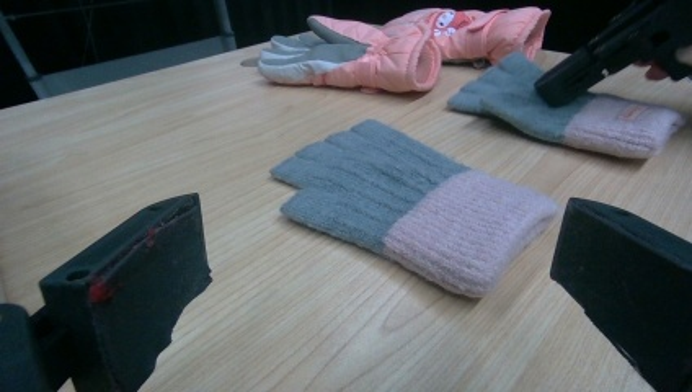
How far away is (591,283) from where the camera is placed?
79 millimetres

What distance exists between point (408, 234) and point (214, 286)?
0.10m

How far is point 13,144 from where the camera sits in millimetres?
310

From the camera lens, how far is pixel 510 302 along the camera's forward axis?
15.1cm

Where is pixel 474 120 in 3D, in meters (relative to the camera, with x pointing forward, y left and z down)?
(0.294, -0.106, -0.063)

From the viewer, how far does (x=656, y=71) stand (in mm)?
235

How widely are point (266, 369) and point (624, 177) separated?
0.23 m

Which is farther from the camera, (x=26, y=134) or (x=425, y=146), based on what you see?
(x=26, y=134)

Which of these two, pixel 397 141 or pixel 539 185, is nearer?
pixel 539 185

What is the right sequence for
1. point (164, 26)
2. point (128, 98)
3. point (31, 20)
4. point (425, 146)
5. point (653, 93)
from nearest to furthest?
1. point (425, 146)
2. point (653, 93)
3. point (128, 98)
4. point (31, 20)
5. point (164, 26)

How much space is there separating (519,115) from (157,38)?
60.37 inches

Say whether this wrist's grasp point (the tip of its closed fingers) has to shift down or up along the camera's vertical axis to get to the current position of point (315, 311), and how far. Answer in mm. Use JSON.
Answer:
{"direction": "down", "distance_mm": 42}

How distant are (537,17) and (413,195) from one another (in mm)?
285

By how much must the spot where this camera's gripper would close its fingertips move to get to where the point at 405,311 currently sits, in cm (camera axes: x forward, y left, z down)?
(3.7, -1.6, 4.1)

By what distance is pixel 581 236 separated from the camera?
81mm

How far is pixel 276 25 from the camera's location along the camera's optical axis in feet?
4.83

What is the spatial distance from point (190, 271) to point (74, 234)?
174 millimetres

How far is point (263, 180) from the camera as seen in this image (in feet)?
0.78

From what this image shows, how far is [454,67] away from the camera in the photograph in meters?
0.40

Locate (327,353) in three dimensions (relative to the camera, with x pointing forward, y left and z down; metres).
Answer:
(0.138, 0.007, 0.061)

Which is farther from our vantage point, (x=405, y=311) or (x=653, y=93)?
(x=653, y=93)

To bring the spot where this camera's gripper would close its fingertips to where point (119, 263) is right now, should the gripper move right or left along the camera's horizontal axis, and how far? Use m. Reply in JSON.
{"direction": "left", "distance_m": 0.048}

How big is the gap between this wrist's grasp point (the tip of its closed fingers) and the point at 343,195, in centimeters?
9.2

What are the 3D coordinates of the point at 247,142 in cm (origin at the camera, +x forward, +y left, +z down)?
(28.6, 8.0, -4.3)

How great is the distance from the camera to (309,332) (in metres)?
0.14

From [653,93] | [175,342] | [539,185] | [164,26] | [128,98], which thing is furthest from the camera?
[164,26]
